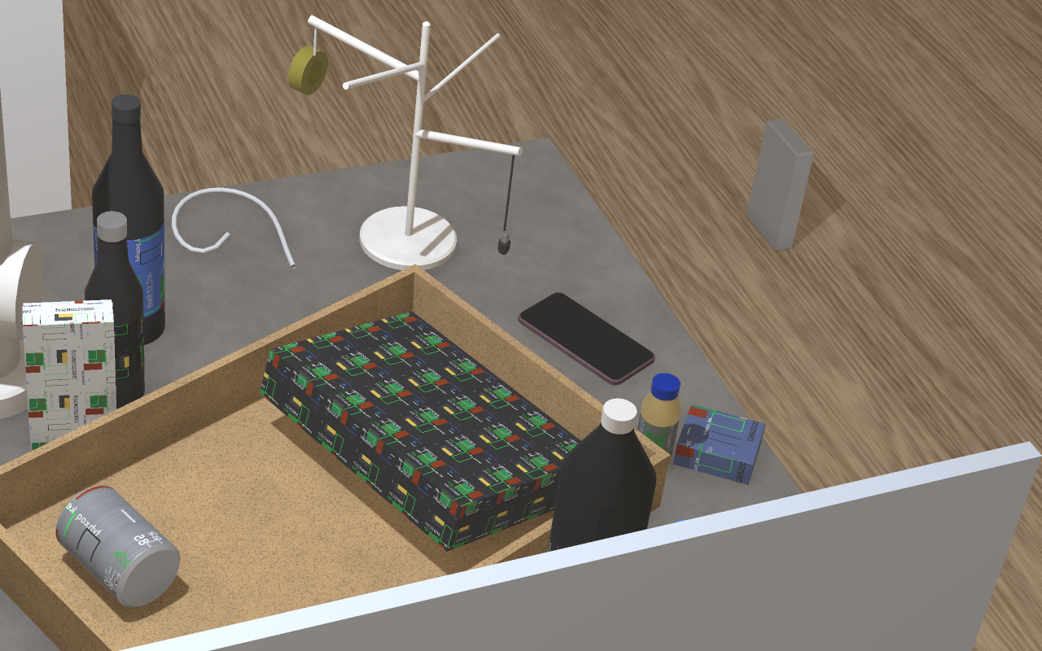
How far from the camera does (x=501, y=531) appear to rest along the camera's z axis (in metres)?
2.11

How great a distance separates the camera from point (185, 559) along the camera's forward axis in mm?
2038

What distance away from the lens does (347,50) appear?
14.294ft

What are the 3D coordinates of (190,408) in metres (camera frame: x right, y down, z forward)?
(-0.349, 0.088, 2.159)

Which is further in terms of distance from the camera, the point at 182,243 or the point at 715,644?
the point at 182,243

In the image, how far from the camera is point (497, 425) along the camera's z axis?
213.5cm

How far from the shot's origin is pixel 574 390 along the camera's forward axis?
7.179ft

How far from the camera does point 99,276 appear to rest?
2.11 m

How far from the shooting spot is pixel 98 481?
2.11m

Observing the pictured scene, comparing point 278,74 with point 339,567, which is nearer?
point 339,567

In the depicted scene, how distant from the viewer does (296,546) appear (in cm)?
206.8

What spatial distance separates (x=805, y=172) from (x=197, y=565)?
81.63 inches

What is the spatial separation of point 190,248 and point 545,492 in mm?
591

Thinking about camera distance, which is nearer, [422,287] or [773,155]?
[422,287]

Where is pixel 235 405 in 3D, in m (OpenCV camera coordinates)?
(-0.309, 0.087, 2.212)

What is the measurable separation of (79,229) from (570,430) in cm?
66.0

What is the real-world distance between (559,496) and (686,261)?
2074 mm
